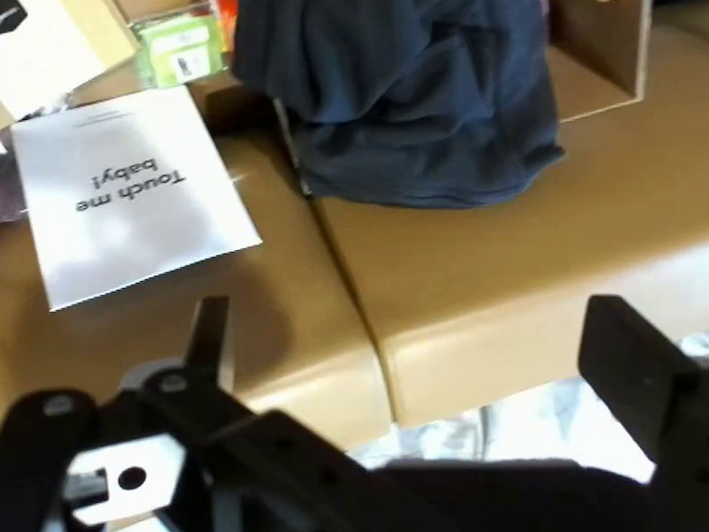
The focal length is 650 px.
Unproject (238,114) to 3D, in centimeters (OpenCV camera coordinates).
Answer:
(-16.0, -20.9, 88.1)

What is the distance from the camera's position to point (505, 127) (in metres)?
0.687

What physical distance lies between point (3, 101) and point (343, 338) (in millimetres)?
502

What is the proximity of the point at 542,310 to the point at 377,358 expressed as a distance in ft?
0.579

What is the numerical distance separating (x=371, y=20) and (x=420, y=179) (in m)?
0.169

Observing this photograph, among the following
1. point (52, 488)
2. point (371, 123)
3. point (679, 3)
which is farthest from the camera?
point (679, 3)

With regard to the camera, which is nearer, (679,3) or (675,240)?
(675,240)

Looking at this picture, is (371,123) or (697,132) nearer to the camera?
(371,123)

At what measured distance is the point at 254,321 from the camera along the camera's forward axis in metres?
0.666

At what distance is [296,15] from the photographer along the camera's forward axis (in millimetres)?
572

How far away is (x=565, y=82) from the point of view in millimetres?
803

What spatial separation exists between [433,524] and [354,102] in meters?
0.562

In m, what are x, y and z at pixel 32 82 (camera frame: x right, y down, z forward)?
(-0.388, -0.221, 0.744)

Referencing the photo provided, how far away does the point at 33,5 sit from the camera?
2.312 ft

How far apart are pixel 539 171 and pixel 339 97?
0.247 metres

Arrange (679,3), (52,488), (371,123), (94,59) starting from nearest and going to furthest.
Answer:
(52,488) → (371,123) → (94,59) → (679,3)

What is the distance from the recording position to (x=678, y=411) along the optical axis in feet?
0.411

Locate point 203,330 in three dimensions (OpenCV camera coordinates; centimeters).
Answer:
(-3.2, 1.4, 13.5)

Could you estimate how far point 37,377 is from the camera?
2.075ft

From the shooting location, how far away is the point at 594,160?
0.782 metres

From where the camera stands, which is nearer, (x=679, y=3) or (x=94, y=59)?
(x=94, y=59)

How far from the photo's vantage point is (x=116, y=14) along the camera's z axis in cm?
73.8

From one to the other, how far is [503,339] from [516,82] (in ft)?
0.860
